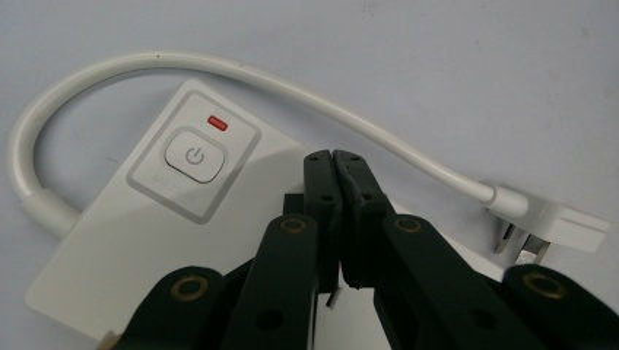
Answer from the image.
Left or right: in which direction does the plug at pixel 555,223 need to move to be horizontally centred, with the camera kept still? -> left
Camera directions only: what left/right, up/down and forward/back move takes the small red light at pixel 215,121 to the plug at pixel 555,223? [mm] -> 133 to the right; 38 down; 21 forward
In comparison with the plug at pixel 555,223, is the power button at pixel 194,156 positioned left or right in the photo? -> left
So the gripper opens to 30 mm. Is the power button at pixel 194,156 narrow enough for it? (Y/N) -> Y
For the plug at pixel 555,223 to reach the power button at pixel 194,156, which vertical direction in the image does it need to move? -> up
